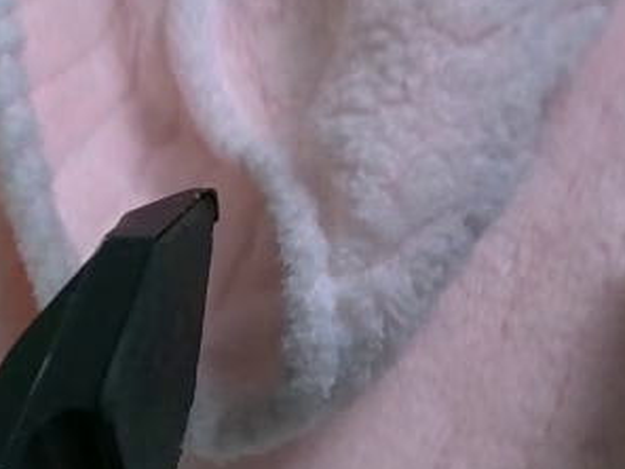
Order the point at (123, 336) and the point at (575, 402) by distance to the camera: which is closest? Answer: point at (123, 336)
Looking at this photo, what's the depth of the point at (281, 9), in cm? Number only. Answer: 14.7
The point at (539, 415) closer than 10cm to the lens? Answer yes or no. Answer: No.
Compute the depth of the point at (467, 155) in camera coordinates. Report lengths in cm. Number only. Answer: 12.8
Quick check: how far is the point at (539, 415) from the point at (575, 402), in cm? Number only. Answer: 0.7
